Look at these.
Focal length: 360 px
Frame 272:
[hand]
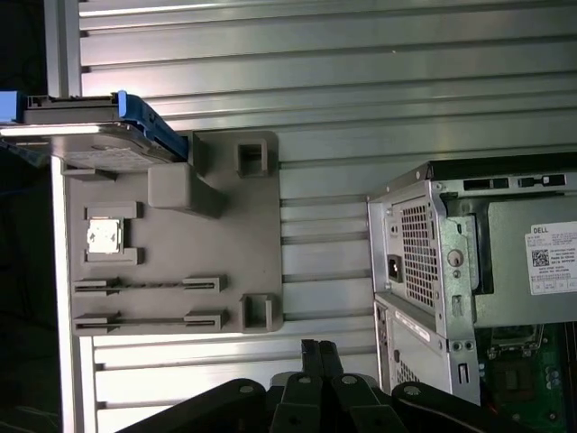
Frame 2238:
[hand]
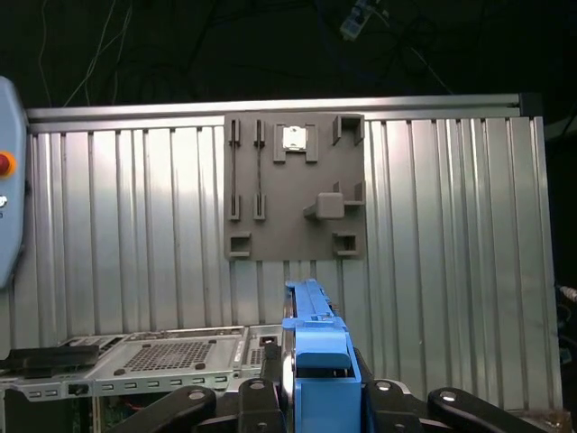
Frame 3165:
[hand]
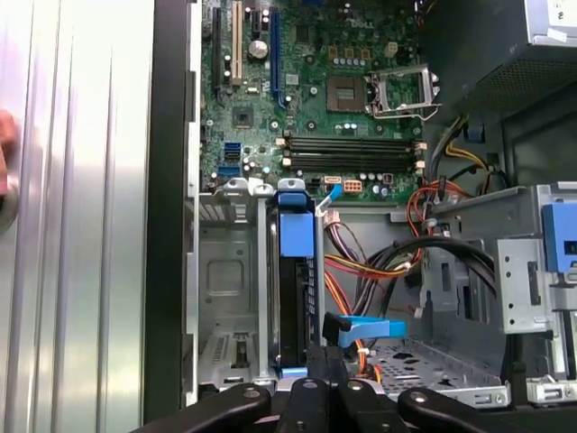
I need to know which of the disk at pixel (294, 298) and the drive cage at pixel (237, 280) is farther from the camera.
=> The drive cage
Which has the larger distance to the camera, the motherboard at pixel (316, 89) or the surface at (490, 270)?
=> The motherboard at pixel (316, 89)
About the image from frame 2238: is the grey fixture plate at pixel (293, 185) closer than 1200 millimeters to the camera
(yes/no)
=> Yes
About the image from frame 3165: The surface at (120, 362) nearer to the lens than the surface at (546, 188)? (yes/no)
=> No
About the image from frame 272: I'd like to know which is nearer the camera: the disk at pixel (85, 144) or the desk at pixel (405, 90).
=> The disk
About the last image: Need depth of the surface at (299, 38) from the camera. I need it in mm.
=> ~396 millimeters
